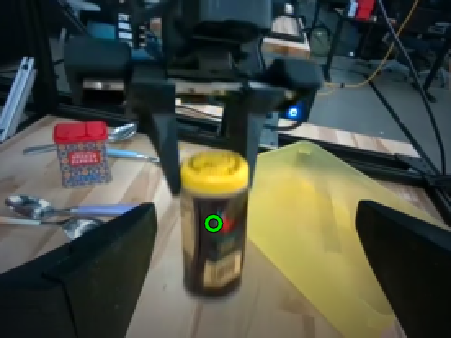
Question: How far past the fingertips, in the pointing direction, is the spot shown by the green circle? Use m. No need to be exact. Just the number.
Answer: 0.08

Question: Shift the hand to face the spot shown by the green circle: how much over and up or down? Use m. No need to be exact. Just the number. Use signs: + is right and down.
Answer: -0.03, +0.05

